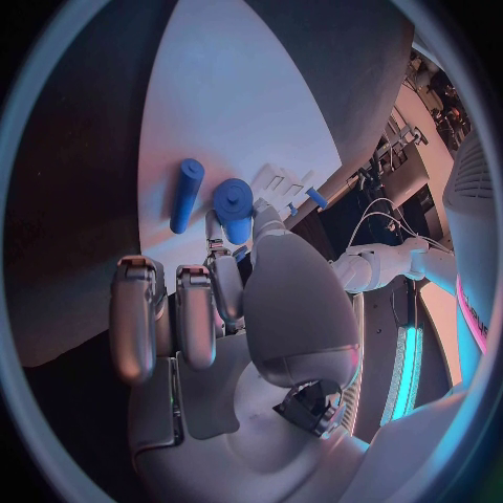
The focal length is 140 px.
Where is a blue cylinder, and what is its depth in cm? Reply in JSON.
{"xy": [191, 177], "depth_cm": 6.8}
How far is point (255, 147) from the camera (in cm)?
9.8
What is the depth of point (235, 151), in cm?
9.1
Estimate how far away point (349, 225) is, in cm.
225.3
